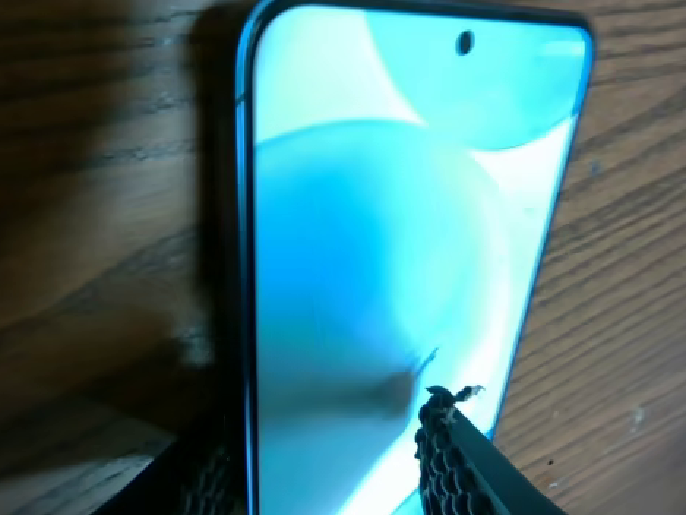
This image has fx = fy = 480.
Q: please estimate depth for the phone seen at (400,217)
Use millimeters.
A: roughly 84 mm
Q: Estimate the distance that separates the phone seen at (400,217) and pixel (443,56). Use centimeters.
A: roughly 2.7 cm
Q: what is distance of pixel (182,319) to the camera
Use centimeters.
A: roughly 8.1 cm
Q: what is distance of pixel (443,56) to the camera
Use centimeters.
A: roughly 7.5 cm
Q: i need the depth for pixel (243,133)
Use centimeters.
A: roughly 6.5 cm
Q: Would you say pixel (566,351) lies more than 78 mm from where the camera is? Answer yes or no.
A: yes
